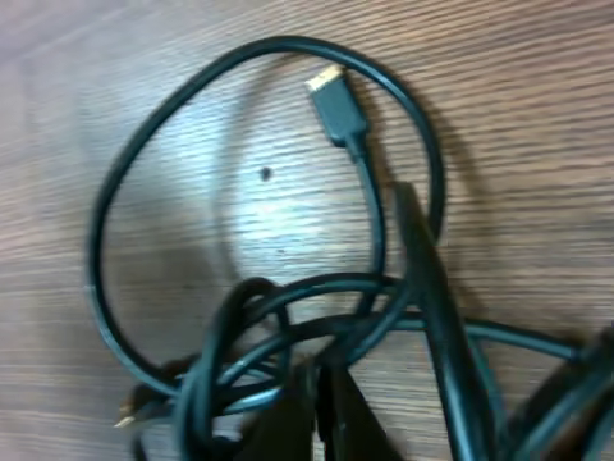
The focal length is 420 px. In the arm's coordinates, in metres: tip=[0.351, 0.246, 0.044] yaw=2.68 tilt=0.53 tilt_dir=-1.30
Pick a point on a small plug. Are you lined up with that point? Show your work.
Small plug: at (335, 105)
Where the gripper would land: (363, 337)
Offset right in the image ≈ -0.013 m
Offset up in the image ≈ 0.074 m
Image right, in the arm's axes = (cos(yaw), sin(yaw)) = (cos(2.68), sin(2.68)) = (-0.895, 0.445)
Image up, in the arm's axes = (-sin(yaw), cos(yaw)) = (-0.445, -0.895)
Move = offset right × image right + offset up × image up = -0.013 × (-0.895, 0.445) + 0.074 × (-0.445, -0.895) = (-0.021, -0.072) m
New position = tip + move = (0.351, 0.246) + (-0.021, -0.072) = (0.330, 0.174) m
Distance to move = √((-0.021)² + (-0.072)²) = 0.075 m
Lined up (within 0.02 m)? 0.075 ≥ 0.02, so no
